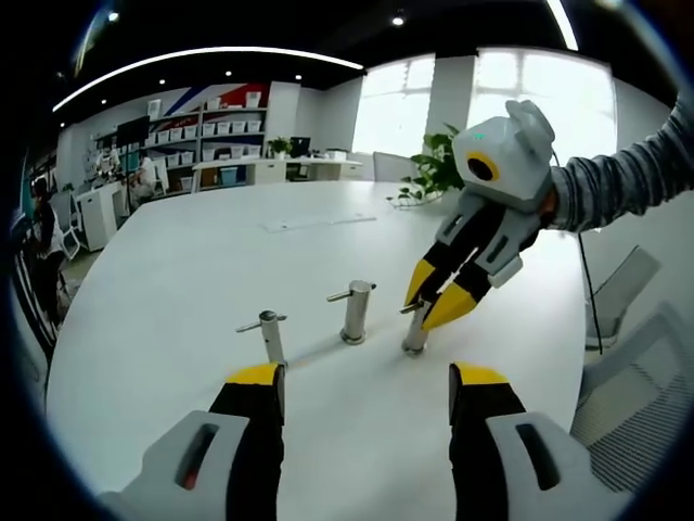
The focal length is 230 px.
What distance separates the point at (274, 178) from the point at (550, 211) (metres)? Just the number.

2.885

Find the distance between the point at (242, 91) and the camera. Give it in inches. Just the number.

136.5

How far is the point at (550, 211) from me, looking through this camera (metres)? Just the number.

0.147

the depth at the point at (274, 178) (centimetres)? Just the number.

254.7

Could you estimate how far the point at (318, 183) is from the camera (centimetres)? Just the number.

102.7

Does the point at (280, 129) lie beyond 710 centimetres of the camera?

no

